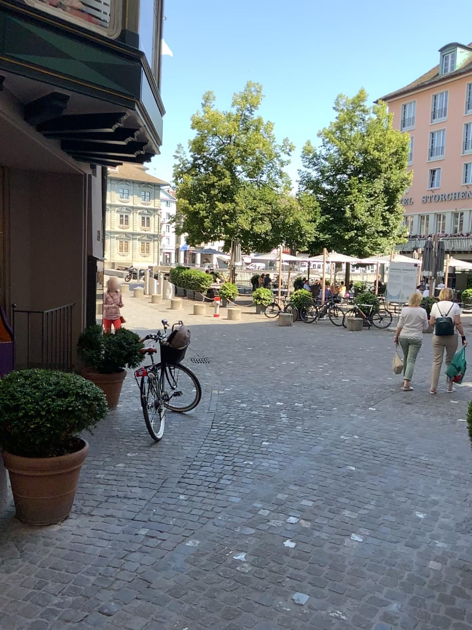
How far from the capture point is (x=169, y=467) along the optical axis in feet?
15.2

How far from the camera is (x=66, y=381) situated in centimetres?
359

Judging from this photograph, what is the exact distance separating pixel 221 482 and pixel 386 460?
5.48 feet

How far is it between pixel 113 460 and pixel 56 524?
1270 millimetres

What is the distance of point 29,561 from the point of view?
10.0 ft

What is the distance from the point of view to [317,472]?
461cm

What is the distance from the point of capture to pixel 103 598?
8.89 ft

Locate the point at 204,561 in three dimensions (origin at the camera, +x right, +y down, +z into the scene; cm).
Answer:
(-20, 147, 310)

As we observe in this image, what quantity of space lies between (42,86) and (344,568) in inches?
153

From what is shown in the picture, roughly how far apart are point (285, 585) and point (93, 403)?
1.69 metres

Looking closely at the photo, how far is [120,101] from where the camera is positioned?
14.2 feet

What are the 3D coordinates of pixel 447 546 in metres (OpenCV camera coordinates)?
(1.36, 1.50, 3.38)

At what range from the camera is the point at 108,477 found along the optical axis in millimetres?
4344

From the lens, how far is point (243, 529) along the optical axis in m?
3.53

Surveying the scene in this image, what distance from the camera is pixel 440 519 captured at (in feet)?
12.4

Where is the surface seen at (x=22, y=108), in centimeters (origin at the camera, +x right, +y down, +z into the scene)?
(-174, -166, 424)
